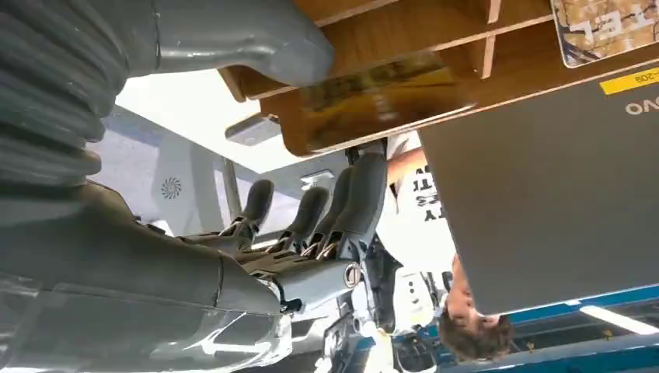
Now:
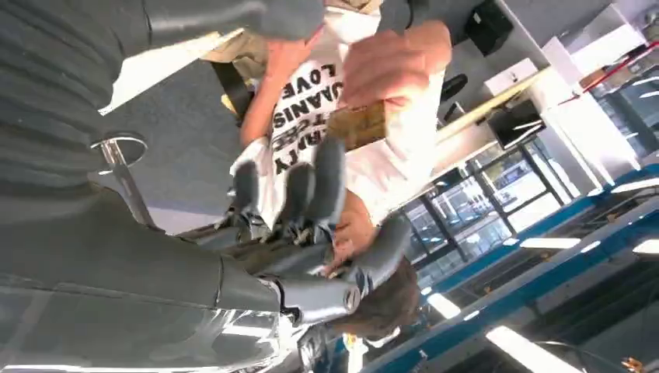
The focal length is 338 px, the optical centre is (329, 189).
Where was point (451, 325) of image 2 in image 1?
[482, 369]
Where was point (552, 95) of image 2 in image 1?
out of view
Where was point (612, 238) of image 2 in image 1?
out of view
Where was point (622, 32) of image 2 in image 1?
out of view
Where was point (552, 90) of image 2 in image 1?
out of view
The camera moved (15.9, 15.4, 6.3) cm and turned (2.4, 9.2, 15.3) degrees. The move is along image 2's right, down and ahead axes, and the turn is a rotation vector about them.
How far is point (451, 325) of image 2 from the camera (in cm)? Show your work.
Match in image 1: (482, 369)
Lens distortion: small
Without the rotation = (482, 369) rotated by (-2.4, -9.2, -15.3) degrees = (464, 337)
Shift in x = 464 - 451 = 13 px
Pixels from centre = 464 - 329 = 135 px
Depth = (focal length × move right - pixels from centre × move ahead) / shift = (338 × 15.9 - 135 × 6.3) / 13 = (5374.2 - 850.5) / 13 = 4523.7 / 13 = 348.0 cm
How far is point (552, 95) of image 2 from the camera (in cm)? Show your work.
Match in image 1: out of view, so can't triangulate
Estimated depth ≈ 258.5 cm
